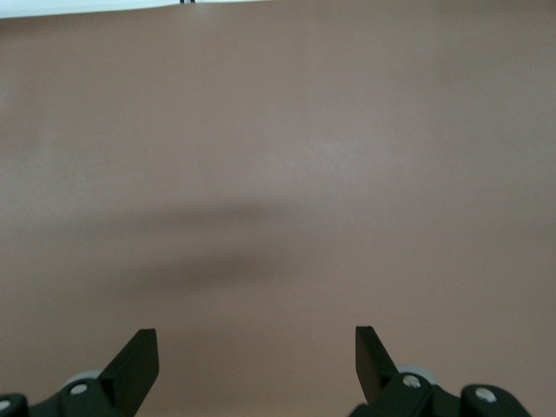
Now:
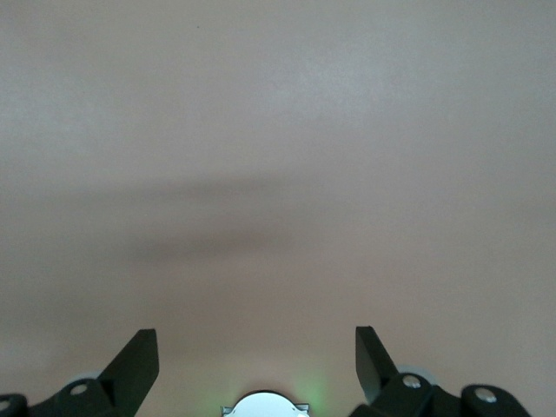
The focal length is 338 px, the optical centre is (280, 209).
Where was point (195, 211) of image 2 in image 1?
[192, 351]
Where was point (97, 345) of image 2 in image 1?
out of view
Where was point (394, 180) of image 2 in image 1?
[404, 313]
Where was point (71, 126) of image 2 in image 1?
[62, 263]
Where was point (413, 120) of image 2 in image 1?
[419, 252]
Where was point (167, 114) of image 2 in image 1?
[164, 250]
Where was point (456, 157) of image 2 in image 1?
[466, 288]
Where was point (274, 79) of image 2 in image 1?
[276, 215]
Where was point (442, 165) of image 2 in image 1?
[452, 297]
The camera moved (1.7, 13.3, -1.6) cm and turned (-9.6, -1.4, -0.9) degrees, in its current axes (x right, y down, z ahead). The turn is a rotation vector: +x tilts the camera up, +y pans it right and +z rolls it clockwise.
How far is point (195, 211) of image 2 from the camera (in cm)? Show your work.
Same point in image 1: (192, 351)
Lens distortion: small
Corrected for the turn = (192, 351) rotated by (9.6, 1.4, 0.9) degrees = (203, 286)
Shift in y = 286 - 211 = 75 px
Pixels from centre = 286 - 209 = 77 px
Depth = (focal length * move down - pixels from centre * move ahead) / shift = (338 * 13.3 - 77 * (-1.6)) / 75 = (4495.4 - (-123.2)) / 75 = 4618.6 / 75 = 61.6 cm
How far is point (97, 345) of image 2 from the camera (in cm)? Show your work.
Same point in image 1: out of view, so can't triangulate
Depth ≈ 67.1 cm
